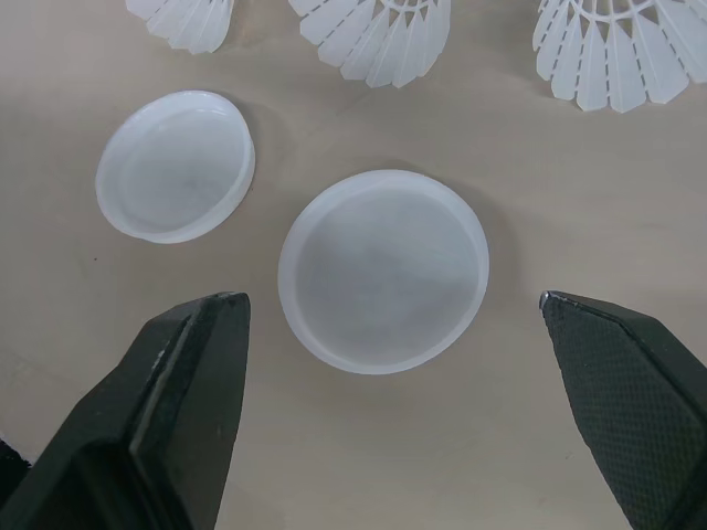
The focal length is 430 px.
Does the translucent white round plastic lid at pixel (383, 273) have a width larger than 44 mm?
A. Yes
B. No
A. Yes
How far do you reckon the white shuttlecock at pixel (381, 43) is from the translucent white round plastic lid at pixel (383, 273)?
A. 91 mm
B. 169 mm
A. 91 mm
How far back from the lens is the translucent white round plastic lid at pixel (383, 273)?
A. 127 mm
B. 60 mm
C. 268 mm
A. 127 mm
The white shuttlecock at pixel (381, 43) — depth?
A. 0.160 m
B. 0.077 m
A. 0.160 m
